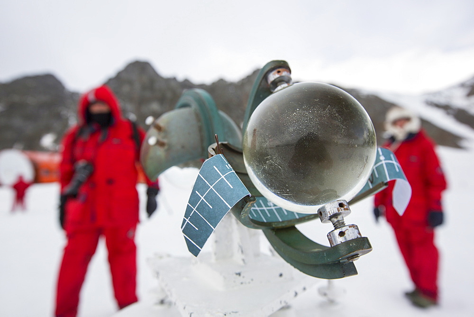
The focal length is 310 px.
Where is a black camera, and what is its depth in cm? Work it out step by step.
Position in the image: (78, 178)
Opposite edges: (68, 195), (88, 162)
Apparent size = sqrt((88 - 68)**2 + (195 - 162)**2) = 39 px
Actual size ~ 26.6 cm
Depth = focal length * actual size / apparent size = 310 * 26.6 / 39 = 211.4 cm
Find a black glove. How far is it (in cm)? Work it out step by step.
Position in the image: (62, 209)
Opposite edges: (61, 227), (63, 195)
Apparent size = sqrt((63 - 61)**2 + (227 - 195)**2) = 32 px
Actual size ~ 23.3 cm
Depth = focal length * actual size / apparent size = 310 * 23.3 / 32 = 225.7 cm
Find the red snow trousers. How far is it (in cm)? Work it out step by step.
Position in the image: (420, 257)
Opposite edges: (410, 227), (434, 299)
Apparent size = sqrt((434 - 410)**2 + (299 - 227)**2) = 76 px
Actual size ~ 60.2 cm
Depth = focal length * actual size / apparent size = 310 * 60.2 / 76 = 245.6 cm
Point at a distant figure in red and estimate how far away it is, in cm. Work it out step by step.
Position in the image: (418, 205)
Opposite edges: (405, 109), (425, 307)
Apparent size = sqrt((425 - 405)**2 + (307 - 109)**2) = 199 px
Actual size ~ 163.1 cm
Depth = focal length * actual size / apparent size = 310 * 163.1 / 199 = 254.1 cm
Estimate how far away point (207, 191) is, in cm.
94.5
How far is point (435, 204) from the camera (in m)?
2.476
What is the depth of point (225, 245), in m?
1.546
